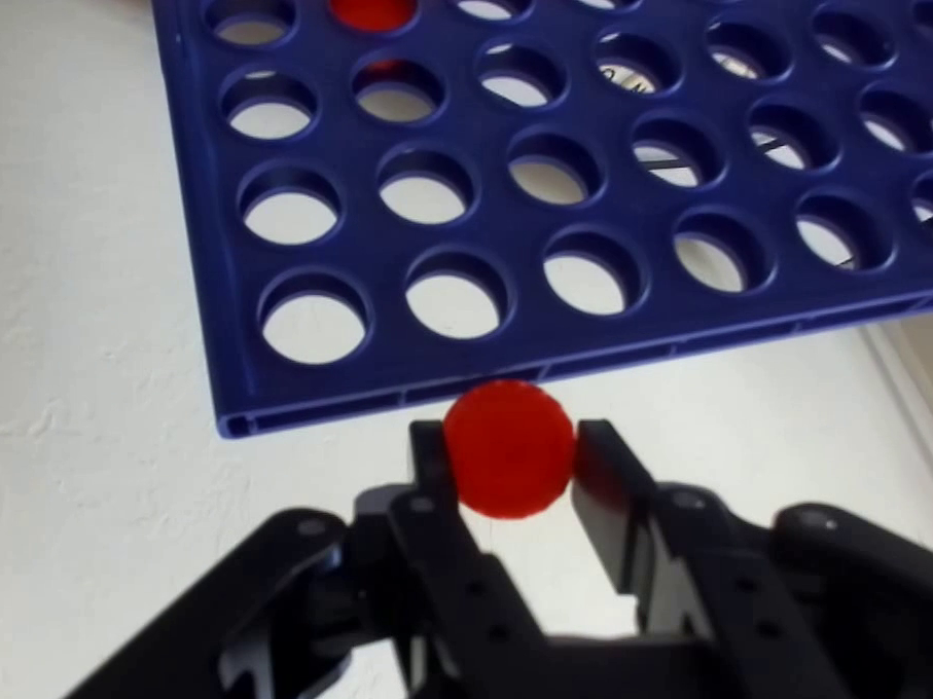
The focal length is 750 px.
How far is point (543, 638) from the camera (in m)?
0.09
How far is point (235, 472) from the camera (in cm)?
29.9
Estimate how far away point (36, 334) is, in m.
0.27
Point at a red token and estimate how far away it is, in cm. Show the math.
Pixel: (509, 430)
Opposite edges: (500, 381), (523, 517)
Span in the image = sqrt((523 - 500)^2 + (517 - 381)^2) = 138 px
Real span ≈ 2.9 cm
Distance = focal length * real span / span in the image = 750 * 2.9 / 138 = 15.8 cm
